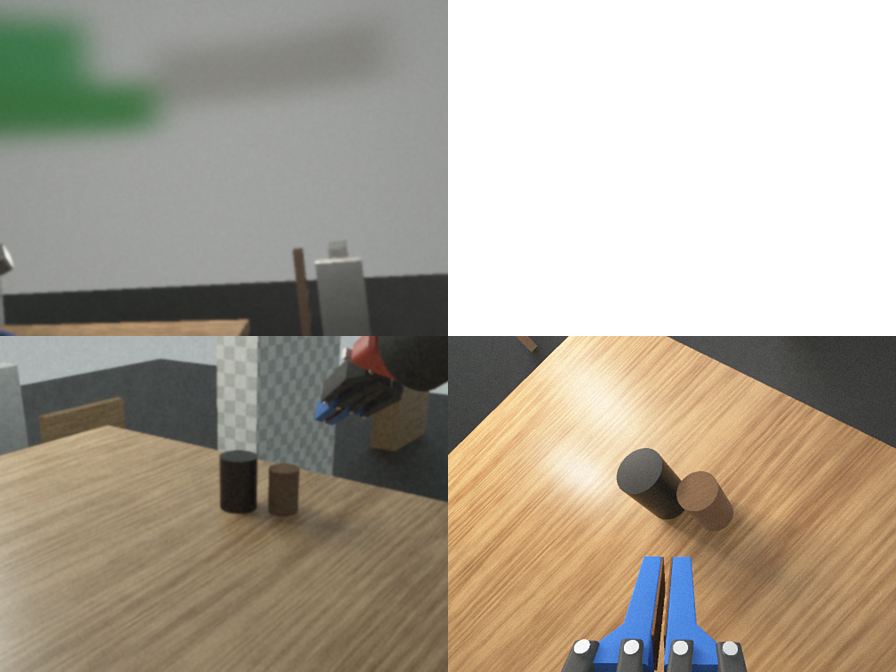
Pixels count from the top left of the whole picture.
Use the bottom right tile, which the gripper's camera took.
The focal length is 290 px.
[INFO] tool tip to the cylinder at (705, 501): 11.9 cm.
